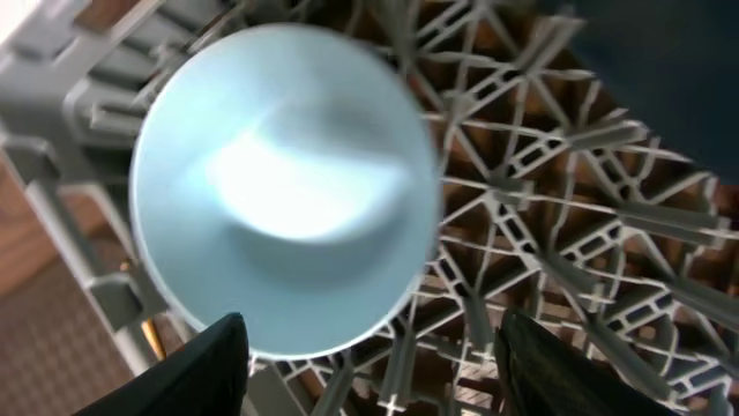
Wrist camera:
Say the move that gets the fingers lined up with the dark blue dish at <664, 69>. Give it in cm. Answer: right: 10.8cm; up: 6.0cm
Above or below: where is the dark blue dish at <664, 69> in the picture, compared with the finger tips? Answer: above
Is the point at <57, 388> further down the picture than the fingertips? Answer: yes
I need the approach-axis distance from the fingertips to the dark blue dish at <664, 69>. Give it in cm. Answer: 7.2cm
